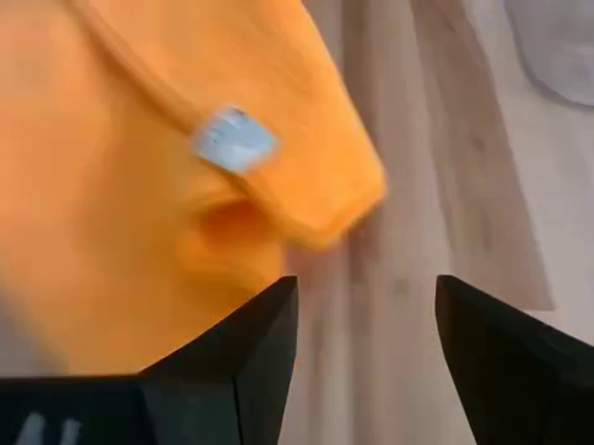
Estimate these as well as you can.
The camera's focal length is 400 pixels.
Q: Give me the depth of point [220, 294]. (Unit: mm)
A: 134
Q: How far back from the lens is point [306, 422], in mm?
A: 126
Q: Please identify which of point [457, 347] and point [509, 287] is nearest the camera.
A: point [457, 347]
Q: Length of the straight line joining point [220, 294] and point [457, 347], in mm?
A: 76
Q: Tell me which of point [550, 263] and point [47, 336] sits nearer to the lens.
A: point [47, 336]
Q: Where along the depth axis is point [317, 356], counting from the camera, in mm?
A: 135
